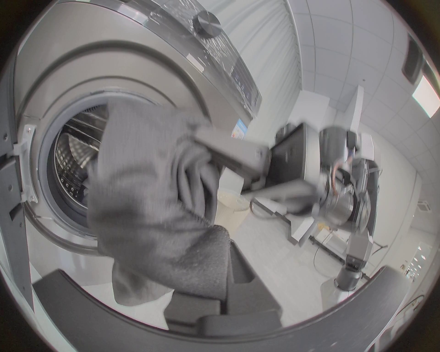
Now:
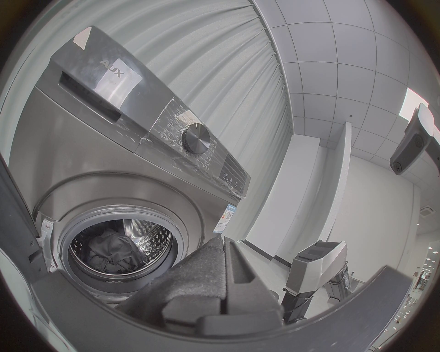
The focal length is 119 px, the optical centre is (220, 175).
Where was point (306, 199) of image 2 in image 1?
hidden
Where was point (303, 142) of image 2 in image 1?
[312, 99]
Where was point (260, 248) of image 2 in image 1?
[262, 202]
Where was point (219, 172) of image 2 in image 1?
[230, 69]
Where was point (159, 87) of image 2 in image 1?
out of view
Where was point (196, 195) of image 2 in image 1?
[204, 89]
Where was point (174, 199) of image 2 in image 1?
[178, 89]
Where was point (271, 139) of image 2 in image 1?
[278, 89]
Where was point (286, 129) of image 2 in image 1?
[295, 82]
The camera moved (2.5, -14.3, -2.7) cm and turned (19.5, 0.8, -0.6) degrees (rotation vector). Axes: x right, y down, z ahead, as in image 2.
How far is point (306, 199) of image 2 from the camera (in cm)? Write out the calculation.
In image 1: hidden, so can't triangulate
Depth by eye ~ 218.9 cm
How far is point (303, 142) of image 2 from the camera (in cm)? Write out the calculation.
In image 1: (312, 99)
Lens distortion: too large to triangulate
Depth by eye ~ 257.5 cm
